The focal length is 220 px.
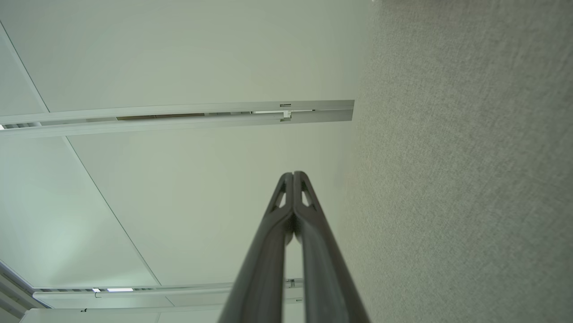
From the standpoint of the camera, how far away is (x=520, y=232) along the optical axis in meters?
0.120

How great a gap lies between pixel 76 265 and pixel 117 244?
15.37 inches

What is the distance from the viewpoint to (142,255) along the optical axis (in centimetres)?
113.9

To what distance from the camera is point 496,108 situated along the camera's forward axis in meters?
0.131

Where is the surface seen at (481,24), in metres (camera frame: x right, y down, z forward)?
(0.126, -0.088, 0.137)

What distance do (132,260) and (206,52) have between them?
1192 millimetres

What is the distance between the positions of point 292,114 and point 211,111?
26.8 cm

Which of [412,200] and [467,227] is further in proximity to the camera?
[412,200]

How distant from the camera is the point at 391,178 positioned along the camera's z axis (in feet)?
0.845

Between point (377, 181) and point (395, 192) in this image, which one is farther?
point (377, 181)

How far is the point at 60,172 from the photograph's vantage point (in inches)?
33.16

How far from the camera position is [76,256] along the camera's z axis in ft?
3.771

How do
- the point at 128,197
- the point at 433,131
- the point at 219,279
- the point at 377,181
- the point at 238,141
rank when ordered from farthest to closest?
1. the point at 219,279
2. the point at 128,197
3. the point at 238,141
4. the point at 377,181
5. the point at 433,131

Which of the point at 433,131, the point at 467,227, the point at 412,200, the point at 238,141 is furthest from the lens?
the point at 238,141

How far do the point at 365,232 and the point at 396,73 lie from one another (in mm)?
228

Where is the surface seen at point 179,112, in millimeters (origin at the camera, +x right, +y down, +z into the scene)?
(-354, -157, 722)

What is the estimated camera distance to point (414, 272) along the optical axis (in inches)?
8.65

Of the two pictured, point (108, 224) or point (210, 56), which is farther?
point (108, 224)

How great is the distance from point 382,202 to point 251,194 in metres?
0.711

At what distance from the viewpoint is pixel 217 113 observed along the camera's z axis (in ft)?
2.439

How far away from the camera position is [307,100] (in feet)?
2.326

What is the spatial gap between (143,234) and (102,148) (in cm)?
48.4

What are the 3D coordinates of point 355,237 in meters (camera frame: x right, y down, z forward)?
(0.120, 0.136, 0.390)
